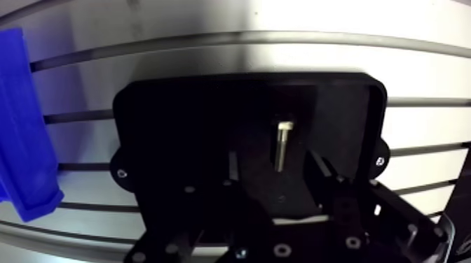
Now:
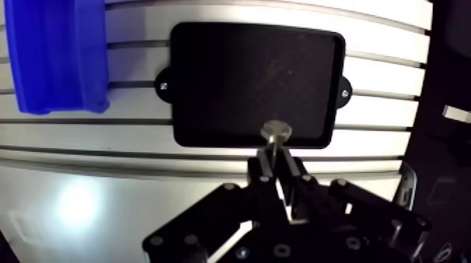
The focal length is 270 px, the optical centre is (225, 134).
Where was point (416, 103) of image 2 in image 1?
[465, 150]
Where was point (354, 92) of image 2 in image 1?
[392, 154]
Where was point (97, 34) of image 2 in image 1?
[24, 112]
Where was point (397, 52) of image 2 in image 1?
[449, 91]
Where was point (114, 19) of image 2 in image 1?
[45, 84]
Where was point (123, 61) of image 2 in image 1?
[68, 139]
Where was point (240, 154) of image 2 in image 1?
hidden
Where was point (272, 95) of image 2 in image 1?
[277, 175]
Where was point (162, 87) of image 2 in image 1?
[120, 175]
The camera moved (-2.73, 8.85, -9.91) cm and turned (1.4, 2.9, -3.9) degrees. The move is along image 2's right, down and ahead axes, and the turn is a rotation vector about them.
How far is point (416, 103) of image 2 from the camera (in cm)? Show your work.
Match in image 1: (465, 150)
Lens distortion: too large to triangulate
Depth by eye: about 32.5 cm
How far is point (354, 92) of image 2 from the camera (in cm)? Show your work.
Match in image 1: (392, 154)
Lens distortion: too large to triangulate
Depth by eye: about 32.6 cm
